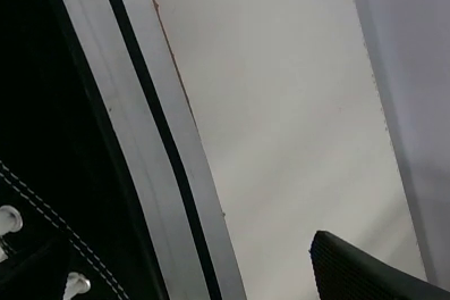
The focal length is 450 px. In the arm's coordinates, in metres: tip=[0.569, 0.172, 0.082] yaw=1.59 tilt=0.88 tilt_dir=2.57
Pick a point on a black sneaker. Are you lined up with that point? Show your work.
Black sneaker: pixel (91, 151)
Spot straight below the gripper: (189, 243)
Gap right in the picture ≈ -0.030 m
Gap up in the picture ≈ 0.033 m
Picture right, in the arm's axes = (cos(yaw), sin(yaw)) = (cos(1.59), sin(1.59)) = (-0.019, 1.000)
Picture up, in the arm's axes = (-sin(yaw), cos(yaw)) = (-1.000, -0.019)
Move = gap right × picture right + gap up × picture up = -0.030 × (-0.019, 1.000) + 0.033 × (-1.000, -0.019) = (-0.032, -0.031) m
Goal = tip + move = (0.569, 0.172) + (-0.032, -0.031) = (0.537, 0.141) m
Distance to move = √((-0.032)² + (-0.031)²) = 0.045 m
Lined up (within 0.02 m)? 0.045 ≥ 0.02, so no
